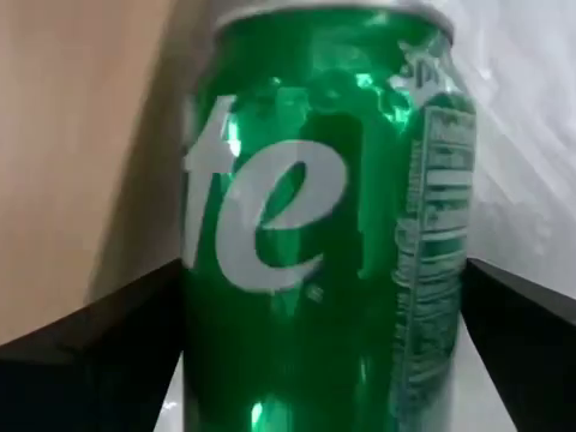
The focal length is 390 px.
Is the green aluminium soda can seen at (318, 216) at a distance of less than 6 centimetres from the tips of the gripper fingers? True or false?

true

